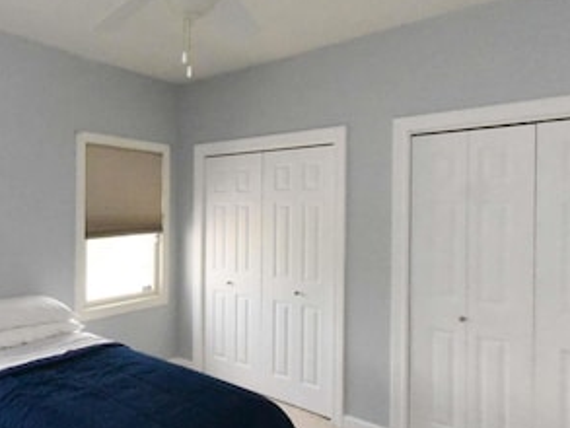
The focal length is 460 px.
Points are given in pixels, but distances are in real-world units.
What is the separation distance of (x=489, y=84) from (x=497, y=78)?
44mm

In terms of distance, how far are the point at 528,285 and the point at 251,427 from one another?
5.85 feet

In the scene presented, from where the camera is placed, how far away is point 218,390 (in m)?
2.15

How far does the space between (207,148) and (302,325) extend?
1.64 m

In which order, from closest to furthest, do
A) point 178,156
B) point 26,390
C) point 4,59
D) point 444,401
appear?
point 26,390 → point 4,59 → point 444,401 → point 178,156

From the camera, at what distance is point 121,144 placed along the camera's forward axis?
3494 millimetres

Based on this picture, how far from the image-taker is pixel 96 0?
2314 millimetres

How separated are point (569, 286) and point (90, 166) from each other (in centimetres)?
299

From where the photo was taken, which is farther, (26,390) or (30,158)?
(30,158)

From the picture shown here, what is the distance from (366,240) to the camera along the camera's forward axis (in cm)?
335

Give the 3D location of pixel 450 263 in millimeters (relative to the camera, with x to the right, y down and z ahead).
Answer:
(888, 287, 3149)

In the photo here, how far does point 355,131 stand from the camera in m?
3.38

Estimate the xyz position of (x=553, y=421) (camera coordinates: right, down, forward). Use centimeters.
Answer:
(129, 108, 295)

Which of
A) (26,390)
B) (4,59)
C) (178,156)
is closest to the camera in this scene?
(26,390)

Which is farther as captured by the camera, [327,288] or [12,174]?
[327,288]

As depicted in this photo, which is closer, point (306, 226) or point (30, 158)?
point (30, 158)

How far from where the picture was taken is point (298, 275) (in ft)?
11.9

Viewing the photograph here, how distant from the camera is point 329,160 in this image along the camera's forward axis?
11.4 ft

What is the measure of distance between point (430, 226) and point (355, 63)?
1189mm

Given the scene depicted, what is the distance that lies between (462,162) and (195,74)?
2121mm

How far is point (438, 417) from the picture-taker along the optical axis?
320cm

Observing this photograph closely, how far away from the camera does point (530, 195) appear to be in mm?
2966

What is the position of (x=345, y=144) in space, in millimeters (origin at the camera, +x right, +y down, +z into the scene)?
(335, -487, 3392)
